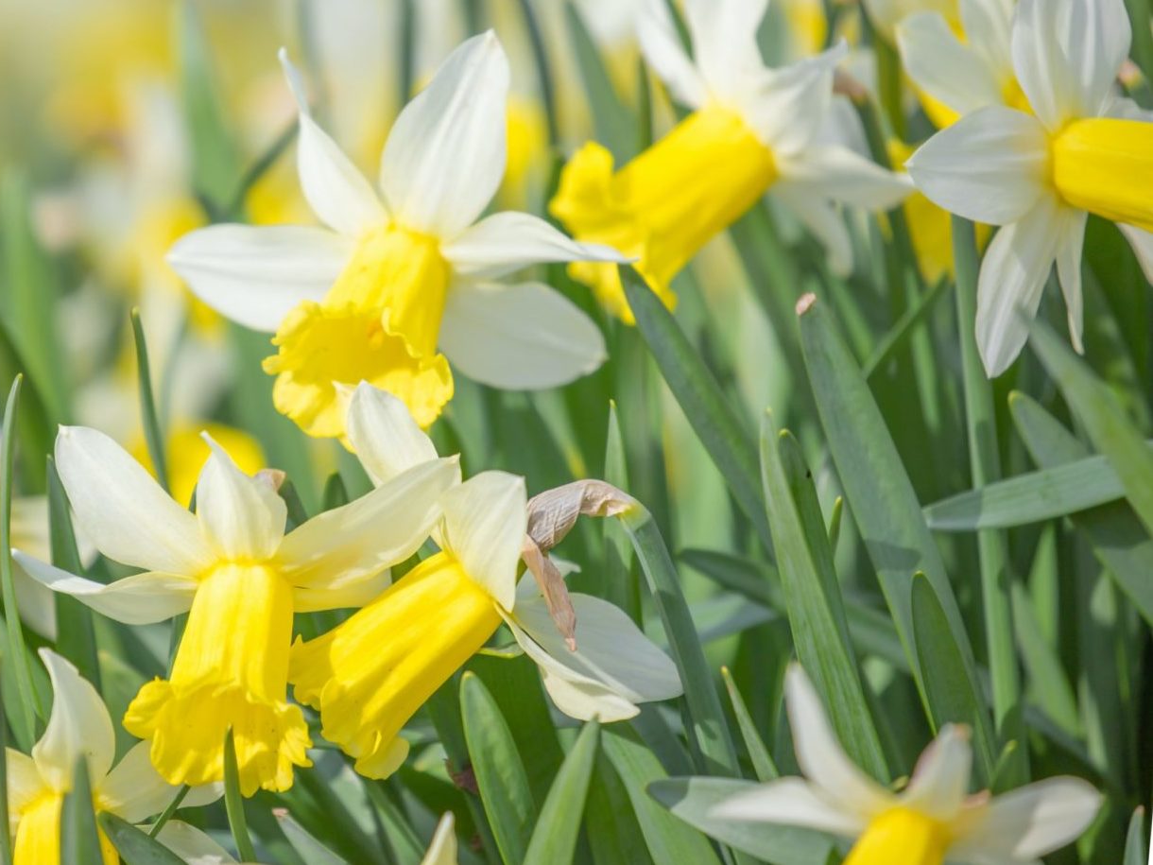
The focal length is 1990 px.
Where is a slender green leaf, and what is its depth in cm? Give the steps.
Location: (815, 595)
Edges: (766, 420), (871, 775)
Size in the image = √((871 − 766)² + (775 − 420)²) = 370 px
Actual size ≈ 5.5 cm
Depth = focal length × actual size ÷ size in the image = 1990 × 5.5 ÷ 370 = 29.6 cm
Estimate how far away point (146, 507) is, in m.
0.306
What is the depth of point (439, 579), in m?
0.308
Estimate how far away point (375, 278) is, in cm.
35.2
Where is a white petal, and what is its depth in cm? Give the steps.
Location: (450, 142)
Edges: (417, 231), (491, 31)
Size in the image = √((491 − 417)² + (231 − 31)²) = 213 px
Actual size ≈ 3.7 cm
Depth = focal length × actual size ÷ size in the image = 1990 × 3.7 ÷ 213 = 34.6 cm
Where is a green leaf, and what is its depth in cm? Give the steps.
Location: (886, 511)
Edges: (805, 300), (987, 769)
Size in the image = √((987 − 805)² + (769 − 300)²) = 503 px
Actual size ≈ 8.0 cm
Depth = focal length × actual size ÷ size in the image = 1990 × 8.0 ÷ 503 = 31.7 cm
